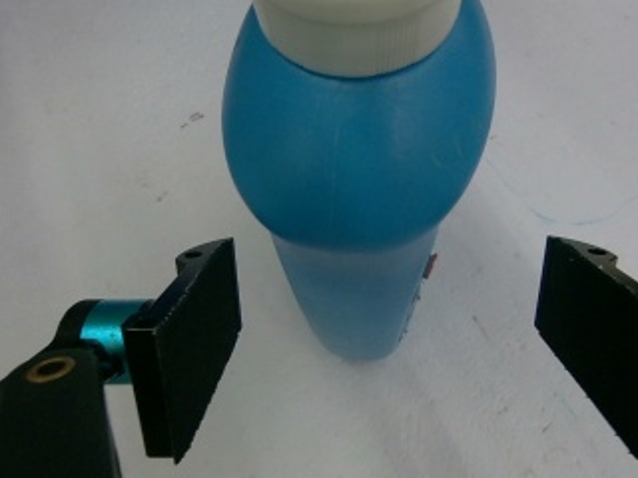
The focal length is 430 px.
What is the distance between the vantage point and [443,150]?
2.86 inches

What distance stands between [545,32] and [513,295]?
188 mm

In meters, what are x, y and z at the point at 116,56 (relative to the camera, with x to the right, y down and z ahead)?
(-0.141, -0.128, 0.309)

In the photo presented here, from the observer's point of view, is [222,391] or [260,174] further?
[222,391]

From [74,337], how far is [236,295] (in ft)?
0.130

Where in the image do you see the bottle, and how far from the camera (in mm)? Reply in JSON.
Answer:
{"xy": [359, 188], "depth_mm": 73}

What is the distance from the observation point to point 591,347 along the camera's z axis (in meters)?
0.081

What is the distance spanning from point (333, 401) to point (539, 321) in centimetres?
13.0

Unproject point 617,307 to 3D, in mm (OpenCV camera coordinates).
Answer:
(54, 12, 75)

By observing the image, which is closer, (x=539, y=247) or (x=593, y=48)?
(x=539, y=247)

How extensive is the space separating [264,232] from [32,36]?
239 mm

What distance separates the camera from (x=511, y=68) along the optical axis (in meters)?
0.274

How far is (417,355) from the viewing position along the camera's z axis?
214 mm

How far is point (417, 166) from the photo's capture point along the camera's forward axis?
72mm

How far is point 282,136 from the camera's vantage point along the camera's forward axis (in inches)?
2.90

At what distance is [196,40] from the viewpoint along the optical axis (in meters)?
0.308

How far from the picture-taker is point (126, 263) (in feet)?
0.816

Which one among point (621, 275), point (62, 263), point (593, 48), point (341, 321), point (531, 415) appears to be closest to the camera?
point (621, 275)
